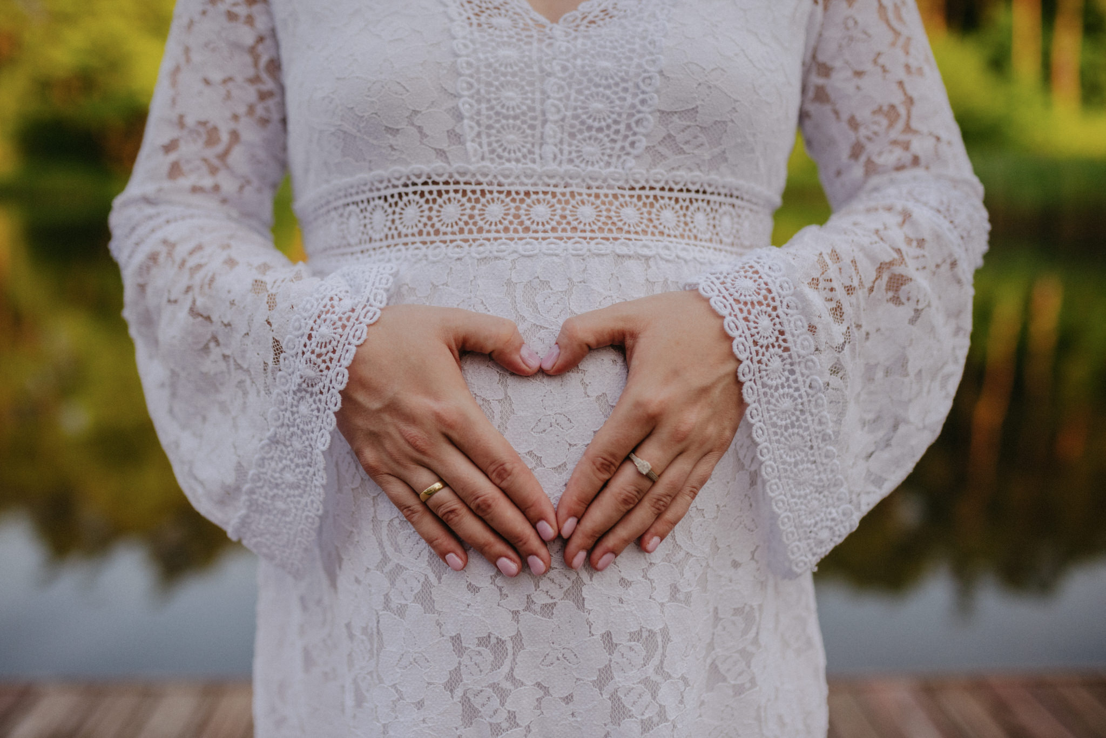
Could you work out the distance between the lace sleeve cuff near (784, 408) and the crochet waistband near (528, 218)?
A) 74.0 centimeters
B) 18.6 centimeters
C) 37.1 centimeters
B) 18.6 centimeters
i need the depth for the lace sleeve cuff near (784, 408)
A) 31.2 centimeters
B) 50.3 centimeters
B) 50.3 centimeters
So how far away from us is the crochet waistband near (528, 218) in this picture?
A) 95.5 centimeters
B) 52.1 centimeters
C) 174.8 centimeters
B) 52.1 centimeters
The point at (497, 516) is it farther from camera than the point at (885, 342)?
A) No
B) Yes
A) No
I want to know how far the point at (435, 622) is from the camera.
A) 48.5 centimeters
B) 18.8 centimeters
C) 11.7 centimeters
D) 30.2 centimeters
A) 48.5 centimeters
